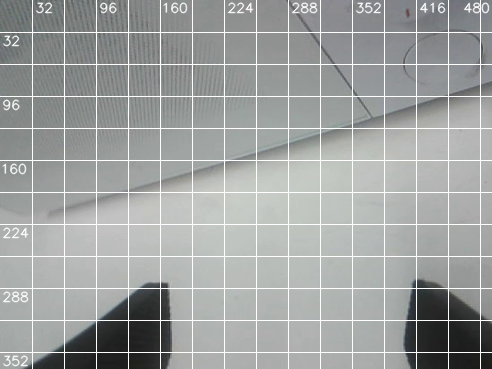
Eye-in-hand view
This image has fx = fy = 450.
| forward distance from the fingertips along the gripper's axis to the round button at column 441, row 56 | 103 mm |
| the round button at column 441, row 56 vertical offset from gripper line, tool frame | up: 60 mm |
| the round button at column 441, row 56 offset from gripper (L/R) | right: 70 mm |
